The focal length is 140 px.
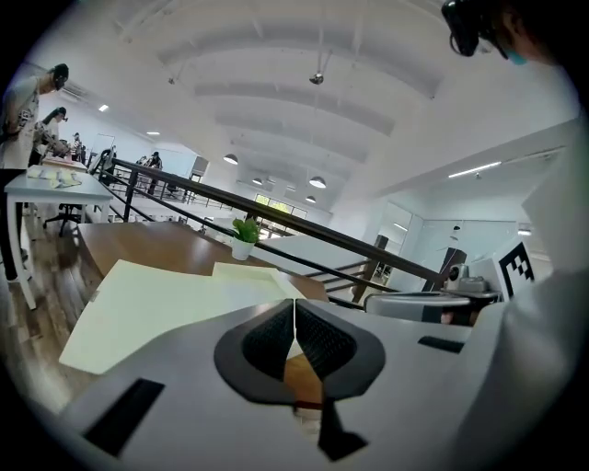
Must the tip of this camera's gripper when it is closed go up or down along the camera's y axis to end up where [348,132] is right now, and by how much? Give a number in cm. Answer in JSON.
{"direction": "up", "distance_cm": 249.4}

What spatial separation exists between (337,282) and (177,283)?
242.5cm

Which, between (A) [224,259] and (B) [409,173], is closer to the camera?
(A) [224,259]

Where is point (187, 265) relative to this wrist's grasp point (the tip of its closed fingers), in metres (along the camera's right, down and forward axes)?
(-0.372, 0.053, 0.290)

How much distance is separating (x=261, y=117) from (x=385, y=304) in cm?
457.0

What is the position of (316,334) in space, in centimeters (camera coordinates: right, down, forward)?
(1.5, 6.7, 8.1)

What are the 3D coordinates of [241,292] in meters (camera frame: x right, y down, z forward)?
(-0.161, 0.179, 0.389)

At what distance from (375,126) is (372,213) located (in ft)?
6.647

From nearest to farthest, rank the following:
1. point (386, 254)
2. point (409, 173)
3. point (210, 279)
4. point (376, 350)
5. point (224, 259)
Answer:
1. point (376, 350)
2. point (210, 279)
3. point (224, 259)
4. point (386, 254)
5. point (409, 173)

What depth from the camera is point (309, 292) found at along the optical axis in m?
0.580

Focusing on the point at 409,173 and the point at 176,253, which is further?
the point at 409,173

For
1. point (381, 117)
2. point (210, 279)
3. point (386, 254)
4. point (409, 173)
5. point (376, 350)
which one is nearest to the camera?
point (376, 350)

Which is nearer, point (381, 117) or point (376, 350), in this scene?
point (376, 350)

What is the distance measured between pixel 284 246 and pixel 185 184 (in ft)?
4.941

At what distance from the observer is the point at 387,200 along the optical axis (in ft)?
10.115

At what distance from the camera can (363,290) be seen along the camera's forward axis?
7.104 ft

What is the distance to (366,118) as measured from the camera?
7.316 feet

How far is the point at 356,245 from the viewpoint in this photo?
29.60 inches

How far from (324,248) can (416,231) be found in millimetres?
3092

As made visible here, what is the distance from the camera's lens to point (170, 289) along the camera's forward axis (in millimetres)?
268

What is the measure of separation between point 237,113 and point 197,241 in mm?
4428

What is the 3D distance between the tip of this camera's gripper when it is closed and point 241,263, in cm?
55.4

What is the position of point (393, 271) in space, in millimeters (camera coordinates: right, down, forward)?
(2679, 1020, 3241)

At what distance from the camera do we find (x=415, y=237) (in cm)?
317.8

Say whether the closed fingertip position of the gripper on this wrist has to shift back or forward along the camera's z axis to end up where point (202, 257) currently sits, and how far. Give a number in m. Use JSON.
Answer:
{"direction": "forward", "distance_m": 0.388}

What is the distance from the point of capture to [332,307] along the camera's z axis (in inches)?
3.69

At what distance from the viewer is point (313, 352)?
0.083 meters
